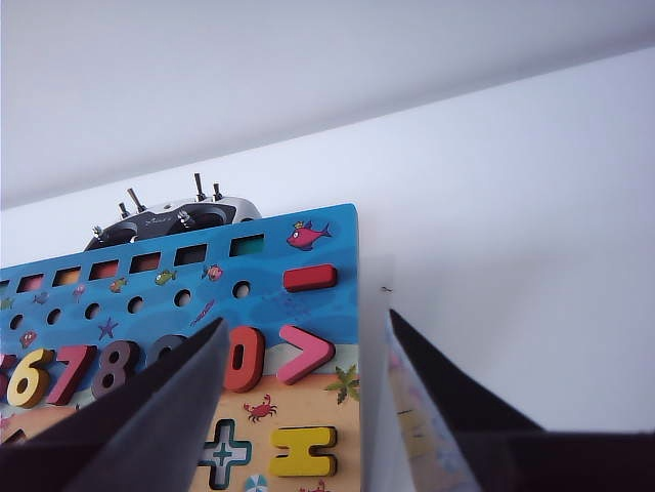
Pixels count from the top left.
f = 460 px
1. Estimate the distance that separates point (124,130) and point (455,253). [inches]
approximately 19.6 inches
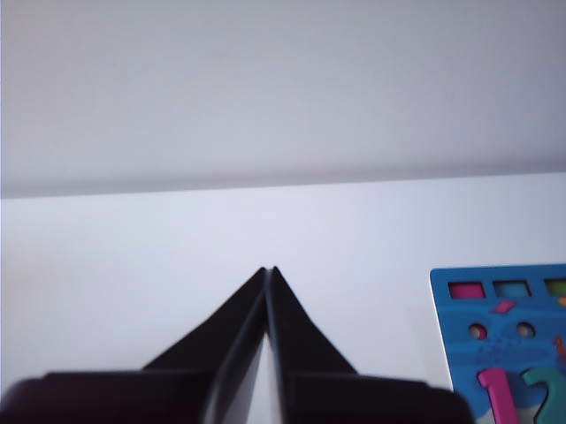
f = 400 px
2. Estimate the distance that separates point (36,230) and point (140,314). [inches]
approximately 9.9 inches
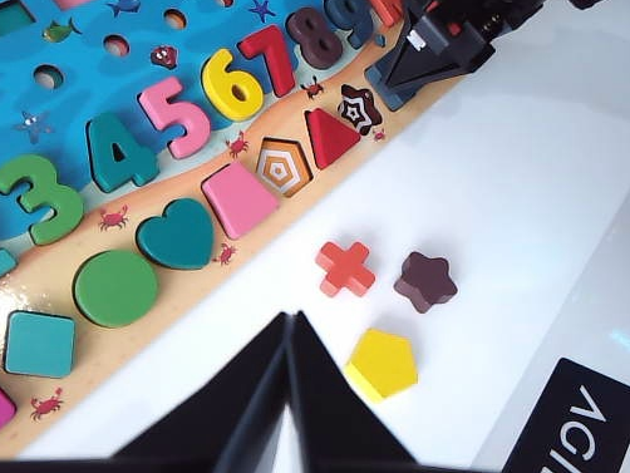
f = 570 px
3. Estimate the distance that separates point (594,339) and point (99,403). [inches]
approximately 12.5 inches
